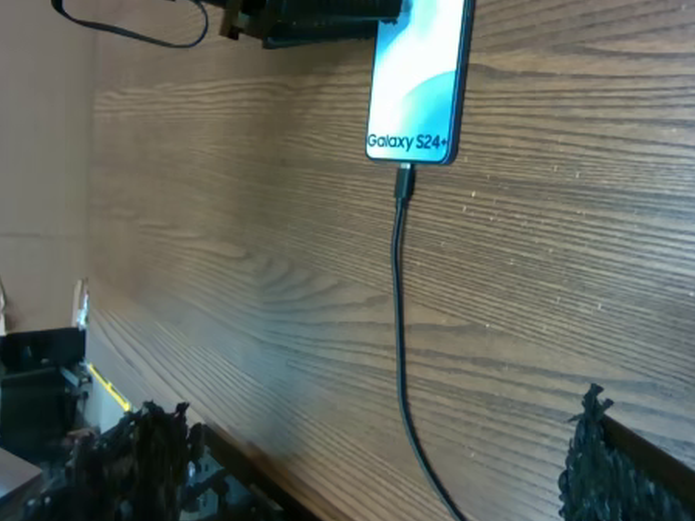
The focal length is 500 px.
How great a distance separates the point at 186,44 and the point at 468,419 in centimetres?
49.8

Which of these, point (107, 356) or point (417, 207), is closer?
point (417, 207)

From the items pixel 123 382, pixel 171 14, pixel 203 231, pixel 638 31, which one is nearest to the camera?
pixel 638 31

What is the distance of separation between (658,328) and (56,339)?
3.376m

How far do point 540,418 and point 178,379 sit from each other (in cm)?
45.3

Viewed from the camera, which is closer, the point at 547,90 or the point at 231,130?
the point at 547,90

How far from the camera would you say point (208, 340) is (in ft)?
1.818

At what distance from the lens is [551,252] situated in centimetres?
26.9

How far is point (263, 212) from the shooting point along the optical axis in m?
0.468

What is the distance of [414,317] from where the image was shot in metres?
0.342

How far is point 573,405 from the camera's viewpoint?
0.865 ft

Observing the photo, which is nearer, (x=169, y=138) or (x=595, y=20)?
(x=595, y=20)

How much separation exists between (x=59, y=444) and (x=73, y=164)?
2745 mm

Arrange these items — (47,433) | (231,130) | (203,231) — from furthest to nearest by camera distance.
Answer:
(47,433)
(203,231)
(231,130)

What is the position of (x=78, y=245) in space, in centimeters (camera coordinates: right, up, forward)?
(-42.1, 2.5, 81.6)

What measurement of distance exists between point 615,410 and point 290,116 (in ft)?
1.087

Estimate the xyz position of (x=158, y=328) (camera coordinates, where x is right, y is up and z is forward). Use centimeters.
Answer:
(-23.5, -8.5, 64.6)

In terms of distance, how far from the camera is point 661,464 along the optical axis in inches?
2.67

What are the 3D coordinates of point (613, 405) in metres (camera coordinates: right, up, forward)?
(0.136, -0.075, 0.248)

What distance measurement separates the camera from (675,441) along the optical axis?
0.228 m

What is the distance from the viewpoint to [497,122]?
290 millimetres

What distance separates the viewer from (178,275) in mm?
599

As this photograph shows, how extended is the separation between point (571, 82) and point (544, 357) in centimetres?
15.1
